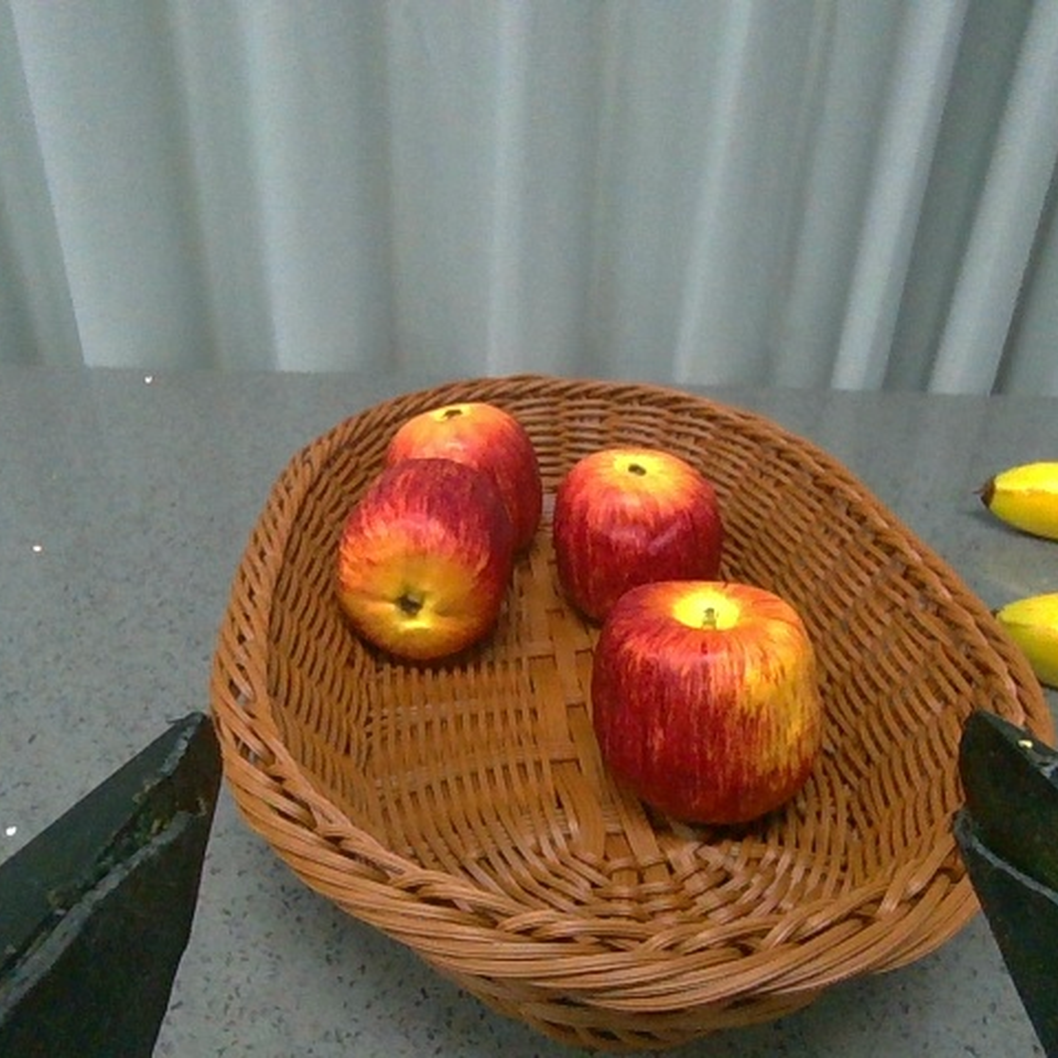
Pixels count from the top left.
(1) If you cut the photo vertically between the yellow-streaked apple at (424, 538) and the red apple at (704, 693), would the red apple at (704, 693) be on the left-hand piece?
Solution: no
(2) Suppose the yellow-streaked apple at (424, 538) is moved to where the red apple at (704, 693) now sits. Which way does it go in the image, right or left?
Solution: right
